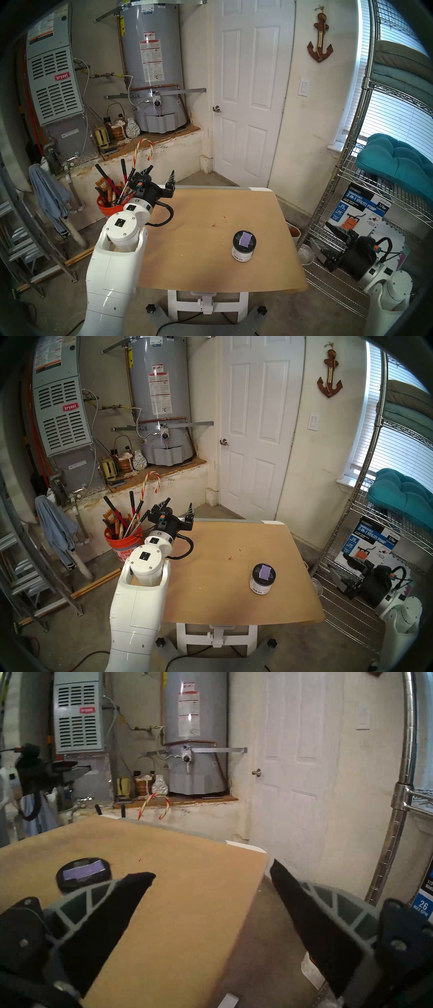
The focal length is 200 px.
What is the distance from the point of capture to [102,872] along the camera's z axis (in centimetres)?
24.3

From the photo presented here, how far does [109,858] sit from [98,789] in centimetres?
140.3

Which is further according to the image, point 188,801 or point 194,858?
point 188,801

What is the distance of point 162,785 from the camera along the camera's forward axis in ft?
6.061

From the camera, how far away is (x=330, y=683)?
0.805 meters

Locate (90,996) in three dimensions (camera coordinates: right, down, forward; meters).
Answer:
(-0.130, 0.167, 0.167)

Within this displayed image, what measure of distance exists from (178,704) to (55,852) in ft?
5.385

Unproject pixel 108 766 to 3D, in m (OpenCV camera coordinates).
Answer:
(-0.900, -0.613, 1.492)

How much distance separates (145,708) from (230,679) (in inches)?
37.40

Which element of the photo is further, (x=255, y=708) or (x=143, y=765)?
(x=143, y=765)

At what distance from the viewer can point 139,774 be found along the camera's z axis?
1870mm

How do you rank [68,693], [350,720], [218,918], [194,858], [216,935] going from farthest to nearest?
[68,693] → [350,720] → [194,858] → [218,918] → [216,935]

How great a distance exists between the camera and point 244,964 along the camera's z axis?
3.277 feet

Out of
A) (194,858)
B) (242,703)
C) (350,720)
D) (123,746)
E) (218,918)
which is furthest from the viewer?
(123,746)

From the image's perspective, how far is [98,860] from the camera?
26.7cm

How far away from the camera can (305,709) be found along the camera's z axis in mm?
1003

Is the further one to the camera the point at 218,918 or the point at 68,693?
the point at 68,693

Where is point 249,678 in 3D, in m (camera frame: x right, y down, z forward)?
(0.278, -1.339, 1.396)

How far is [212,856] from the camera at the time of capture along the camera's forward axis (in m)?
0.461

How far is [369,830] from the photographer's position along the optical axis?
2.507ft

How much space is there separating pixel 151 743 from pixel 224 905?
7.153 ft

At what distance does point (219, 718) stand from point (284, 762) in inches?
33.83

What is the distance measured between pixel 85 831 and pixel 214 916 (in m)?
0.497
